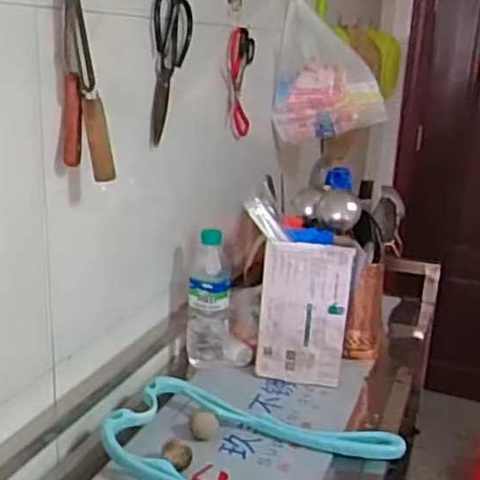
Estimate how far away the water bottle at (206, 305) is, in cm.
98.8
